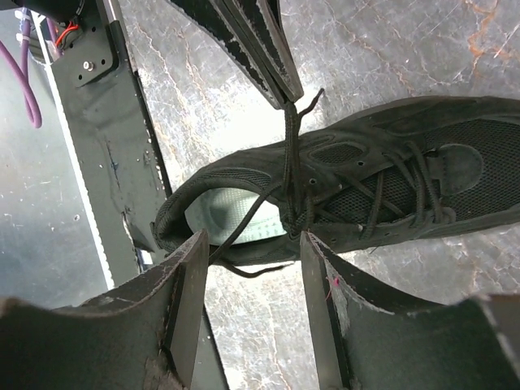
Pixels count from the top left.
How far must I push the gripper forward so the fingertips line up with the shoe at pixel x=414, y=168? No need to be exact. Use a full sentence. The remaining forward travel before the fingers are even with the shoe at pixel x=414, y=168 is 2 in.
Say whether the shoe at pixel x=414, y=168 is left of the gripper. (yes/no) No
